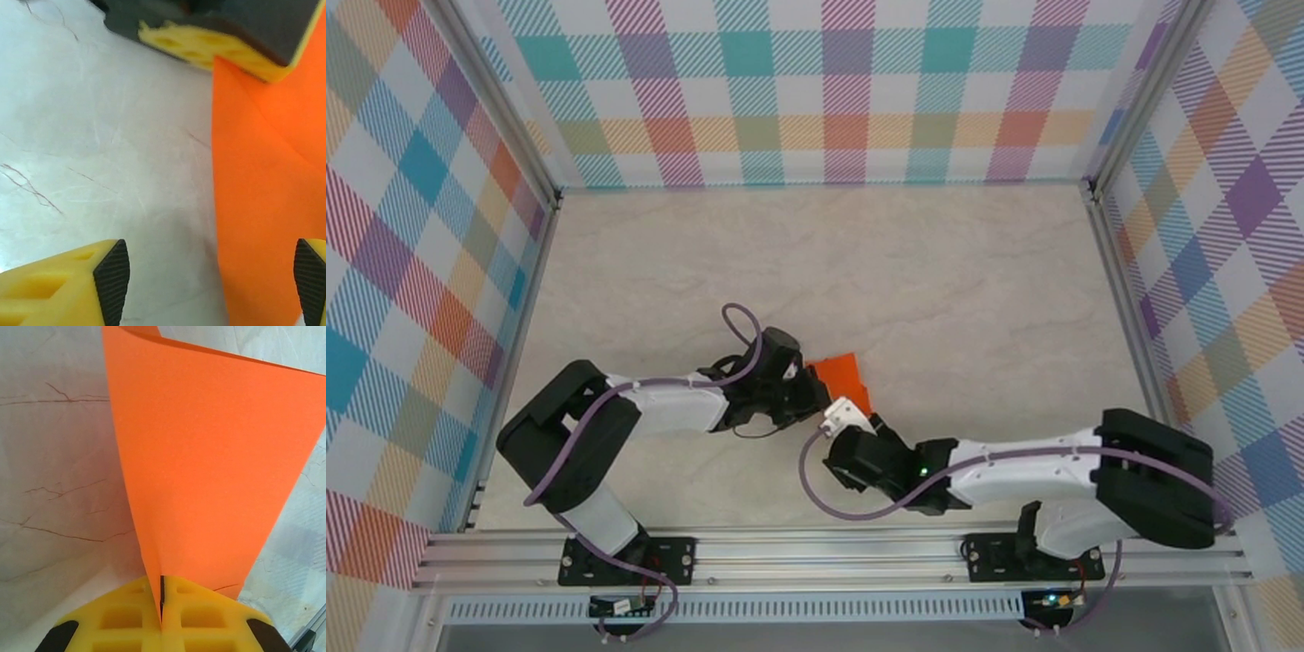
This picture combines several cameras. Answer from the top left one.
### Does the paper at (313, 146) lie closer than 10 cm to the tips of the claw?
yes

